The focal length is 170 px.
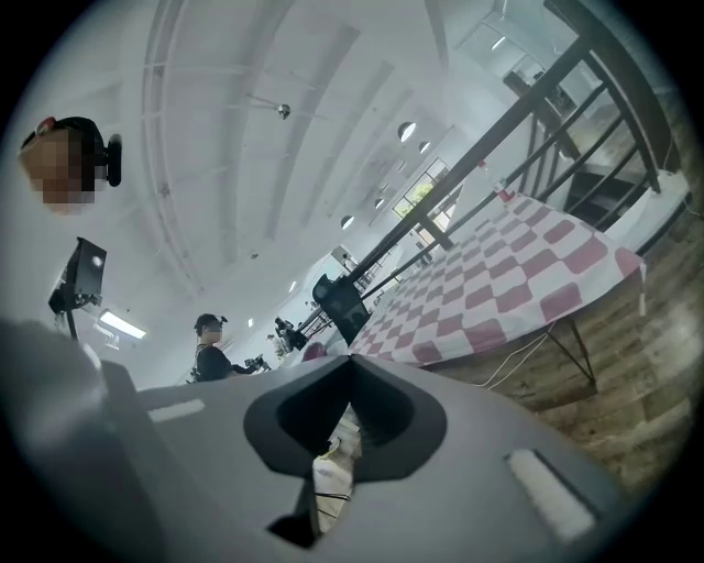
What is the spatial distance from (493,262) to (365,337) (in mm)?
718

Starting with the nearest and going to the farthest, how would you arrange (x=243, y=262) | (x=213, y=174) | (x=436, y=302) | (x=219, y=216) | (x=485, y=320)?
(x=485, y=320) → (x=436, y=302) → (x=213, y=174) → (x=219, y=216) → (x=243, y=262)

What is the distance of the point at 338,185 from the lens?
16.660 feet

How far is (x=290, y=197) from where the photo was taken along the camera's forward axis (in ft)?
13.69

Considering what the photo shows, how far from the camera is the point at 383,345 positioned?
676mm

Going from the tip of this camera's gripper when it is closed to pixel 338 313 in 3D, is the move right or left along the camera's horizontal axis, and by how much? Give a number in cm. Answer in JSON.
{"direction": "left", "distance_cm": 13.0}

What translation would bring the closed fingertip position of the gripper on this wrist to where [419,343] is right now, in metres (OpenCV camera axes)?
(0.221, 0.158, 0.386)

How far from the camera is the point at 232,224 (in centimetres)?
333.3

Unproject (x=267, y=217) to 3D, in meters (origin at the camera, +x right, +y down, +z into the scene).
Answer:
(-2.285, -1.634, 4.073)

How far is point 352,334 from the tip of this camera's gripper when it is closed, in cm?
152.7

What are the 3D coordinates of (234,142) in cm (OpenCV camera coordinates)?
(-199.7, -229.7, 200.1)

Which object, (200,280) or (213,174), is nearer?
(213,174)

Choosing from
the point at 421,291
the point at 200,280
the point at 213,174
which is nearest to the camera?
the point at 421,291

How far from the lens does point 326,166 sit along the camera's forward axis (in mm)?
4144

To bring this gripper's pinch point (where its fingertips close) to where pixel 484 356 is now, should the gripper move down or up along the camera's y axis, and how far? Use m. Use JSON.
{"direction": "down", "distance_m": 0.521}

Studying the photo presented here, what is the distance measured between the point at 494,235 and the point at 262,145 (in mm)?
3868

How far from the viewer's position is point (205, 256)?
321.0 cm

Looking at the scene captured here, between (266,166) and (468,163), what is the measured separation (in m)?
3.81

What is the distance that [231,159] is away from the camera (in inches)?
87.61

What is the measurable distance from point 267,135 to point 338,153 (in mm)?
2131

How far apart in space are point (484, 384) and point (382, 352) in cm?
85.5

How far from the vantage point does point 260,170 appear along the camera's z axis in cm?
292.3

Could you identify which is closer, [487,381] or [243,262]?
[487,381]

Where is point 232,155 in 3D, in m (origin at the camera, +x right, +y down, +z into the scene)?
(-2.122, -2.163, 2.172)

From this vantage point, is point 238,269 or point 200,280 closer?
point 200,280

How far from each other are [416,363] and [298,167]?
180.47 inches

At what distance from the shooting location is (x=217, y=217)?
2.86 metres
